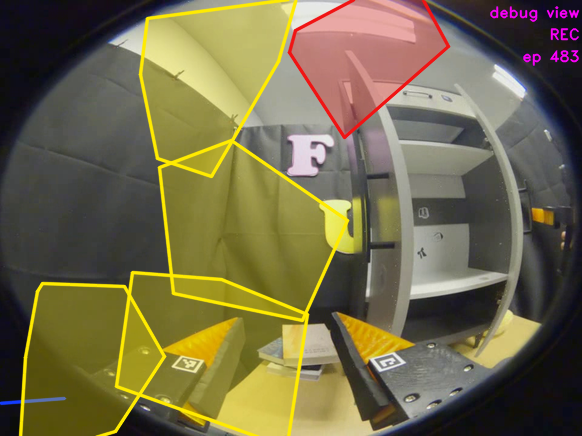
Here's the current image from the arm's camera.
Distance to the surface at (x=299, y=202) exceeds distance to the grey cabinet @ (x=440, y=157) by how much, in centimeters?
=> The surface at (x=299, y=202) sits 53.6 centimeters further back.
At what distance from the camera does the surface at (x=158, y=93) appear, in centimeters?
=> Roughly 53.9 centimeters from the viewpoint.
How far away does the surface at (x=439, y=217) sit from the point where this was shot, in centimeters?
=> About 61.9 centimeters.
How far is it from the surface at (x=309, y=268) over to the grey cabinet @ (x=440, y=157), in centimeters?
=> 79.2 centimeters or so.
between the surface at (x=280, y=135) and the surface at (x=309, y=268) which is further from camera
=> It's the surface at (x=280, y=135).
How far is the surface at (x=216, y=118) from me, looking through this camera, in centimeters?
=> The depth is 97.5 centimeters.
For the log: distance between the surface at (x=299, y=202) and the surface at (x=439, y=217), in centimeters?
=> About 68.5 centimeters apart.
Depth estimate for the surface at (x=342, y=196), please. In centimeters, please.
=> I'd estimate 99.7 centimeters.
